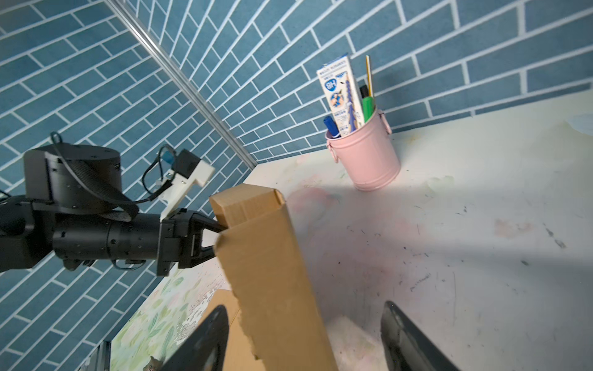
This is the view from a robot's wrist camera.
Operator: The pink pen bucket located at 365,152: which way does the cardboard located at 256,248 have to move to get there, right or left?
(A) right
(B) left
Robot: A
Operator: If someone dragged the cardboard located at 256,248 to the pink pen bucket located at 365,152, would that drag bring the object closer to the camera or farther from it?
(A) closer
(B) farther
Robot: B
